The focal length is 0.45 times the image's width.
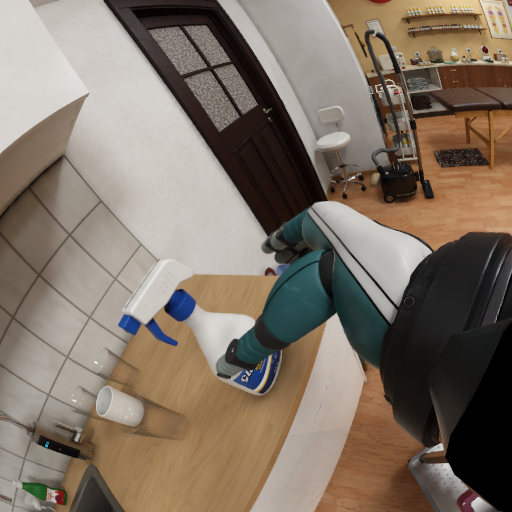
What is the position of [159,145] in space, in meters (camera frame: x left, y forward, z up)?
(0.372, 0.757, 0.426)

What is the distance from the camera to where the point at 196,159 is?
90.7 cm

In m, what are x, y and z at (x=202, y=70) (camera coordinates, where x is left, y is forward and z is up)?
(0.313, 1.001, 1.084)

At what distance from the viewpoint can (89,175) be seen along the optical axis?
551 mm

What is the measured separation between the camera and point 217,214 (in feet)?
3.292

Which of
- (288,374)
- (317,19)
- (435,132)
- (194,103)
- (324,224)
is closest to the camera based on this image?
(324,224)

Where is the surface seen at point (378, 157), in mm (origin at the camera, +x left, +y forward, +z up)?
(-1257, 1963, 1011)

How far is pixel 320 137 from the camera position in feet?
6.819

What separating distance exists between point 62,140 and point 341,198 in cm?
221.4

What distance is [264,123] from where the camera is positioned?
1470mm

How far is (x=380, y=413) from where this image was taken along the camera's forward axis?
0.809 meters

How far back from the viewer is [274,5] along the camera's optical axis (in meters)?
1.110

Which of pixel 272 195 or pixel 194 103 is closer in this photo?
pixel 194 103

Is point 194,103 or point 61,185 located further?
point 194,103

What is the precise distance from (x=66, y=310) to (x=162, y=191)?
531 millimetres

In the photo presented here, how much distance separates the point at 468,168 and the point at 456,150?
1.352ft

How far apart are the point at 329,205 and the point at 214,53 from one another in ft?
5.502

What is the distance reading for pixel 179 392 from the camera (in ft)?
1.351

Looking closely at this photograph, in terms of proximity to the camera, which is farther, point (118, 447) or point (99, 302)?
point (99, 302)

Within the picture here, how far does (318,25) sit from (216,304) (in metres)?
2.245

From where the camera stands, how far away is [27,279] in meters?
0.394

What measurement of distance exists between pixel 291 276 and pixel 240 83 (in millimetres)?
1730

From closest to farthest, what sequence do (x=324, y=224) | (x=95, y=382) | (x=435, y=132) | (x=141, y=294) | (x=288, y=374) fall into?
(x=324, y=224)
(x=141, y=294)
(x=288, y=374)
(x=95, y=382)
(x=435, y=132)
